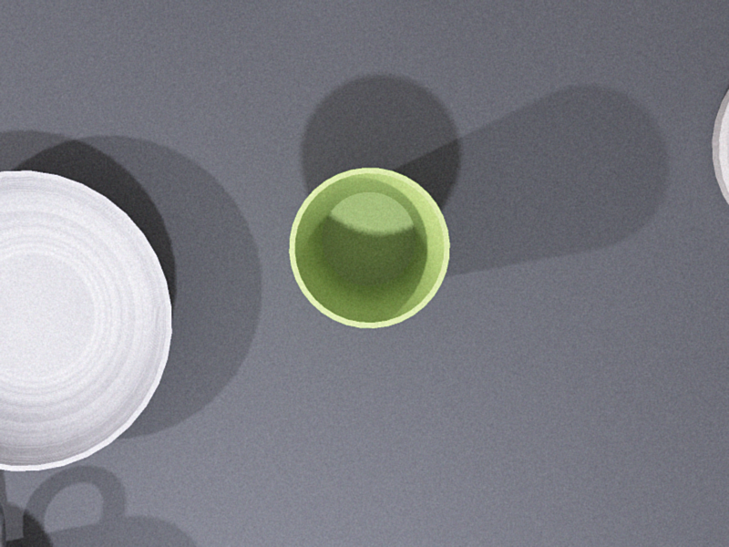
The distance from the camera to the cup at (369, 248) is 4.6 feet.
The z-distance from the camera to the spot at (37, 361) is 4.6 feet.
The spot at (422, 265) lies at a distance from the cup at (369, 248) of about 0.2 feet.
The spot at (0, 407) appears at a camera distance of 4.6 feet.
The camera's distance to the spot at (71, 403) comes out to 4.6 feet.
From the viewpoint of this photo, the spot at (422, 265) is 4.4 feet away.
